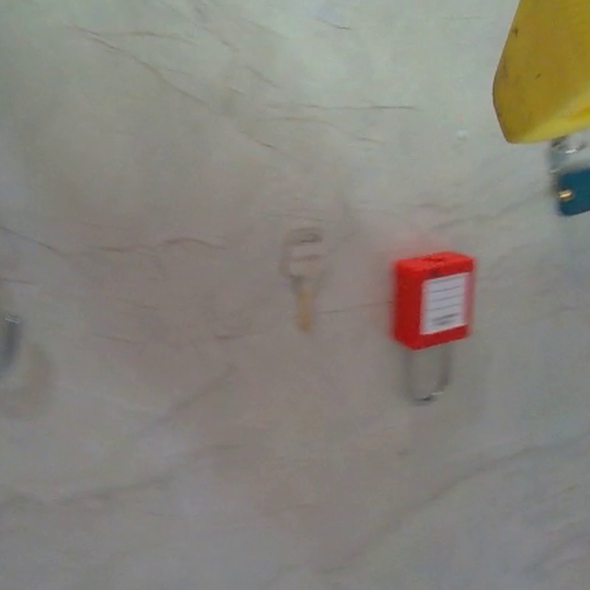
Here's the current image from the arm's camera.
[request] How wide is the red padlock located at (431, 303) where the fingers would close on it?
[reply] Side to side, the width of the red padlock located at (431, 303) is about 4cm.
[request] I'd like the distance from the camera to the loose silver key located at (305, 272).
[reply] In this image, the depth of the loose silver key located at (305, 272) is roughly 27cm.
